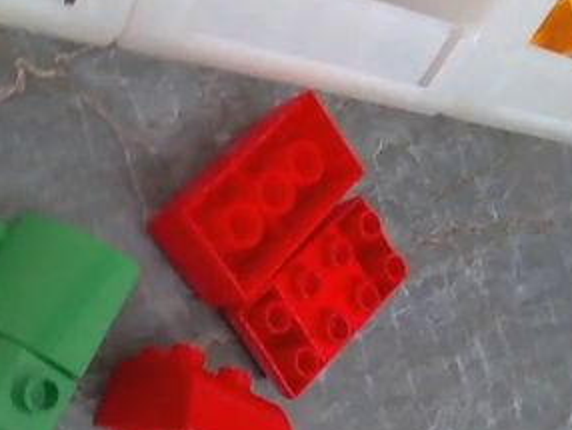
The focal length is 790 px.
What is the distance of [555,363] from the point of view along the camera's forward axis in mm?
338

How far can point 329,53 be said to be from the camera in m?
0.234

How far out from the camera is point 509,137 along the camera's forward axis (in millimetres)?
346

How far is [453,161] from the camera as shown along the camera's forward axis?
0.321 m

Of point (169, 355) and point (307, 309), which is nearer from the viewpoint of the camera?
point (169, 355)

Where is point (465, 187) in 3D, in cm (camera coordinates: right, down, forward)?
(6.7, -1.0, 32.2)

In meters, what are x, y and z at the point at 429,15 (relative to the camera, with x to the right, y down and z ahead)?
(0.044, -0.062, 0.268)

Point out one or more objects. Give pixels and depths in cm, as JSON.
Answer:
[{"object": "worktop", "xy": [555, 339], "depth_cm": 34.1}]

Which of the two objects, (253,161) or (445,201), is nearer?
(253,161)

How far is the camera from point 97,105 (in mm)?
225

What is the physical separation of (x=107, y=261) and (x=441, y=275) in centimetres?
15.7

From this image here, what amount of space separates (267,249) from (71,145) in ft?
0.207

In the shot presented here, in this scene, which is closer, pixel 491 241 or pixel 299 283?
pixel 299 283

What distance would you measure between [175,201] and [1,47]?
63mm

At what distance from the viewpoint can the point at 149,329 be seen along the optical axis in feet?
0.726

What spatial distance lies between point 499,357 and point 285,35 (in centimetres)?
16.2

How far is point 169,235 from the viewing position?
0.220 meters

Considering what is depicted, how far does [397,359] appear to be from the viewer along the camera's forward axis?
0.925 feet
